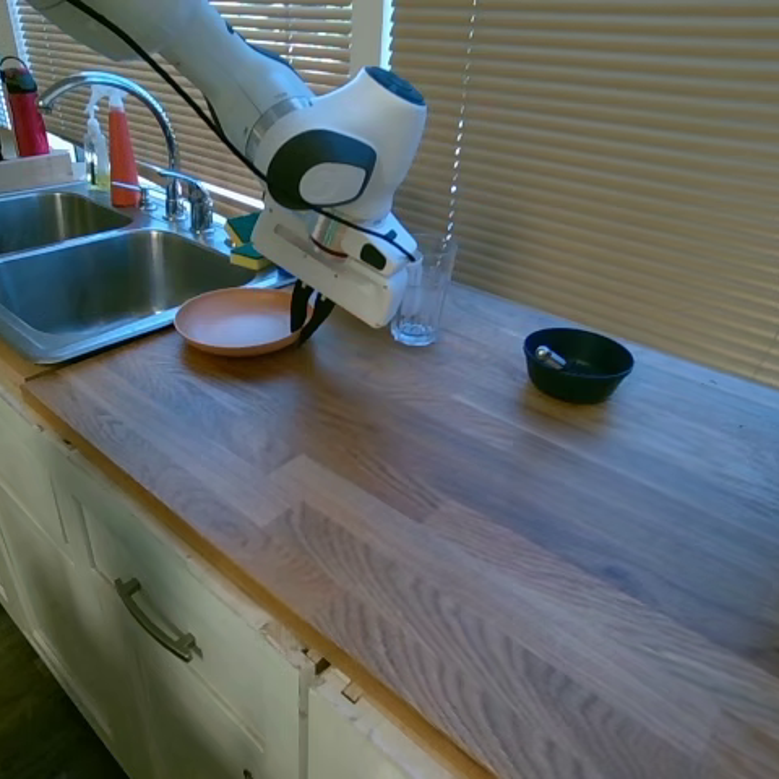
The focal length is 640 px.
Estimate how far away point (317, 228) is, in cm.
69.2
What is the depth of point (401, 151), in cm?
61.9
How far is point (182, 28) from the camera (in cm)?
44.2
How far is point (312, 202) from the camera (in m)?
0.598
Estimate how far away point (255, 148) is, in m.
0.589
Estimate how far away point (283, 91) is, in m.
0.590
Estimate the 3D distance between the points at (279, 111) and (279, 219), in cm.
17.6
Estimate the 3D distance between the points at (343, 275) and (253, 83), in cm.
22.4
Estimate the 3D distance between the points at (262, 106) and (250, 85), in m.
0.034
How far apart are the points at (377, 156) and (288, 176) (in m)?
0.092
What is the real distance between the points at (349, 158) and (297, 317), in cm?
26.9
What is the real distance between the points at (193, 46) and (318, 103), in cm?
11.8
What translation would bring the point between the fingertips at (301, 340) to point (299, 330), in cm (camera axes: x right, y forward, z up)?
-0.2, -2.1, 1.1
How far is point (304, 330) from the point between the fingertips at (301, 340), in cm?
2.9
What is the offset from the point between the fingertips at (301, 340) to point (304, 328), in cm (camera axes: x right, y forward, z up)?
0.4, -2.8, 1.2
